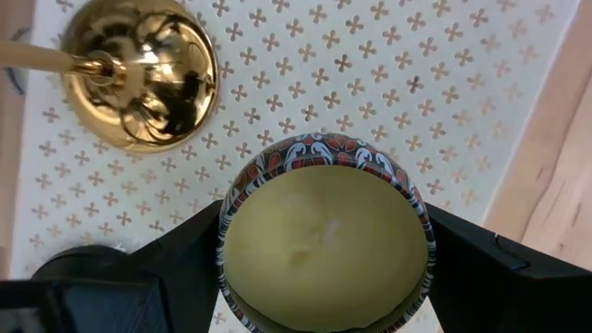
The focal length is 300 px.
<question>Tell me the distance from the viewpoint to pixel (511, 81).</question>
<answer>4.8 inches</answer>
<question>Tell me the distance from the viewpoint to pixel (222, 28).</question>
<answer>4.8 inches</answer>
<question>Tell me the distance from the viewpoint to pixel (240, 53).</question>
<answer>4.9 inches</answer>
<question>Tell me the distance from the viewpoint to pixel (576, 243).</question>
<answer>11.0 inches</answer>
<question>Tell me the distance from the viewpoint to pixel (457, 197).</question>
<answer>5.3 inches</answer>
